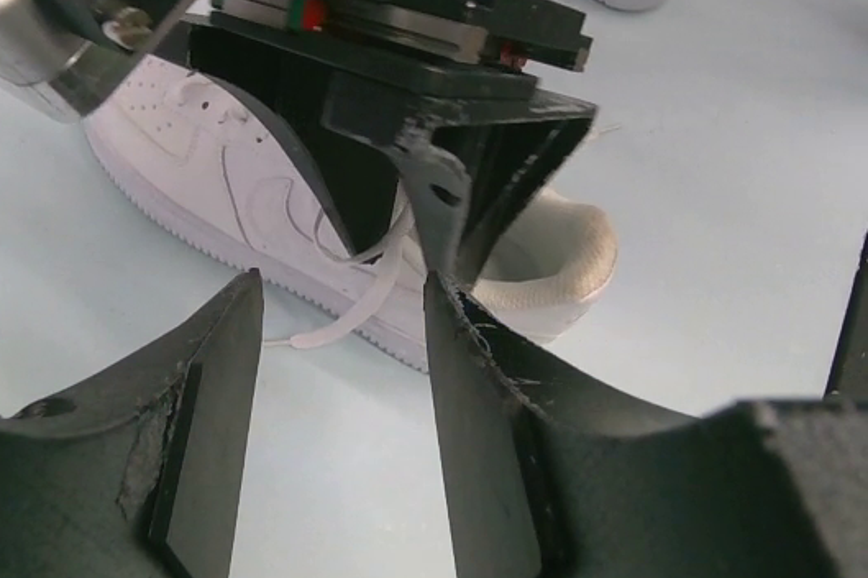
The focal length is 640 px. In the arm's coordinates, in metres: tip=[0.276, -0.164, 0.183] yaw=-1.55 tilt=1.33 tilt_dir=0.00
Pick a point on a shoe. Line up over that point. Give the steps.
Shoe: at (181, 146)
Where the gripper would land: (320, 408)
Error right in the image ~ -0.068 m
Error up in the image ~ 0.107 m
Image right, in the arm's axes = (cos(yaw), sin(yaw)) = (cos(-1.55), sin(-1.55)) = (0.021, -1.000)
Image up, in the arm's axes = (-sin(yaw), cos(yaw)) = (1.000, 0.021)
Move = error right * image right + error up * image up = -0.068 * (0.021, -1.000) + 0.107 * (1.000, 0.021) = (0.106, 0.070) m
Target = tip + move = (0.276, -0.164) + (0.106, 0.070) = (0.382, -0.094) m
Length of the move = sqrt(0.106**2 + 0.070**2) = 0.127 m
Already lined up (within 0.02 m)? 0.127 >= 0.02, so no
